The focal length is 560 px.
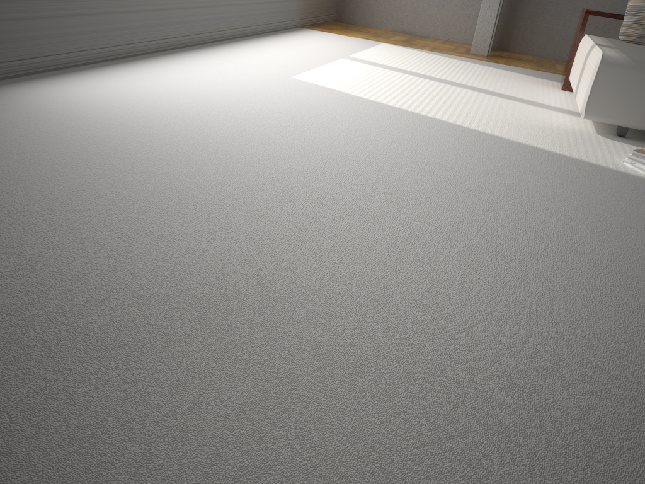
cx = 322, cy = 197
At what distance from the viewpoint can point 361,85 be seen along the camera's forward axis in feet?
13.7

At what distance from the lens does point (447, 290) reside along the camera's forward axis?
1655mm

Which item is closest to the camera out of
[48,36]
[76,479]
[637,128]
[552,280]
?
[76,479]

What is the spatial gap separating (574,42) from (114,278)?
16.2 ft

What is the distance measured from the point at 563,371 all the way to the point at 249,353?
0.77 m

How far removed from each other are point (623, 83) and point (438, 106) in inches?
45.8

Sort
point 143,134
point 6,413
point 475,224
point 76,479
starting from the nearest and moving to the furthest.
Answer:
point 76,479, point 6,413, point 475,224, point 143,134

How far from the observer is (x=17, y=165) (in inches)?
81.3

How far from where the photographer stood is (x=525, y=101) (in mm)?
4452

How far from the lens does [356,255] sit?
1.78 meters

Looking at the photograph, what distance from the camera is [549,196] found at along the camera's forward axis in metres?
2.51

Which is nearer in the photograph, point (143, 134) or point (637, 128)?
point (143, 134)

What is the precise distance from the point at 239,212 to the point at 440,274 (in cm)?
72

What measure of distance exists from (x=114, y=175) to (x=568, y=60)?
15.0 feet

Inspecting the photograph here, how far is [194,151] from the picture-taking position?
244 cm

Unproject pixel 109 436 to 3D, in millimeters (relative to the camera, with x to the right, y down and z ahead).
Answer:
(-394, 441, 1028)

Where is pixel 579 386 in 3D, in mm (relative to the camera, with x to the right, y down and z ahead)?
(615, 452, 1331)

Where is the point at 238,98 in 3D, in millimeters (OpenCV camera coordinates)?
(-508, -596, 3361)

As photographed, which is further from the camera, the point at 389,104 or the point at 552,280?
the point at 389,104

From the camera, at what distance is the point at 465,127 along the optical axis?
344 cm

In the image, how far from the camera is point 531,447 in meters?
1.14

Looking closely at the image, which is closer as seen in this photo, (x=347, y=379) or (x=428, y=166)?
(x=347, y=379)

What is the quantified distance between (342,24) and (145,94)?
5065 mm
